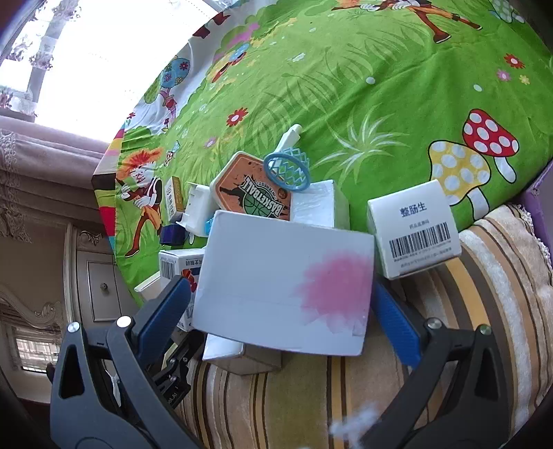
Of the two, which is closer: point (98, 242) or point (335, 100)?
point (335, 100)

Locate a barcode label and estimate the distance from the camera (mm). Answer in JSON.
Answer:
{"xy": [420, 240], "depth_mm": 81}

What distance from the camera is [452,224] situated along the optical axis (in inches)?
2.94

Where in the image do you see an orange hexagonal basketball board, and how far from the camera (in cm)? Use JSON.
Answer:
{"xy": [252, 193], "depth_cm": 14.5}

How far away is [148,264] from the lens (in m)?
0.323

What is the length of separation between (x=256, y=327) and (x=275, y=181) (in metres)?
0.099

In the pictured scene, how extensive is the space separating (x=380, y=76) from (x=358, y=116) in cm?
6.0

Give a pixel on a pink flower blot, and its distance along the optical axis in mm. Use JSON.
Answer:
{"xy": [340, 290], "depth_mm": 92}

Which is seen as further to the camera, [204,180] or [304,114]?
[204,180]

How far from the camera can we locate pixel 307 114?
21.4cm

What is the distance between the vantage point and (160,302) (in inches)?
3.07

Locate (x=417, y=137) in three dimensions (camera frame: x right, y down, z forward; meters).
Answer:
(0.119, -0.066, 0.148)

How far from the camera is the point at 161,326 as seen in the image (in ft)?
0.236

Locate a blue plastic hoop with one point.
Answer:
[286,170]

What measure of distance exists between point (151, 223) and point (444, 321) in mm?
448

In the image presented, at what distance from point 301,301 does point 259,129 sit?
21.9 cm

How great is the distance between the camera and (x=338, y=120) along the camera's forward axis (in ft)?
0.630

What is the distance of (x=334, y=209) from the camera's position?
13.6 cm

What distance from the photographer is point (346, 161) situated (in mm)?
182

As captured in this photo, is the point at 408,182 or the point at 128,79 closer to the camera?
the point at 408,182

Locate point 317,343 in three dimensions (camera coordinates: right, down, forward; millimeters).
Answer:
(17, 59, 84)
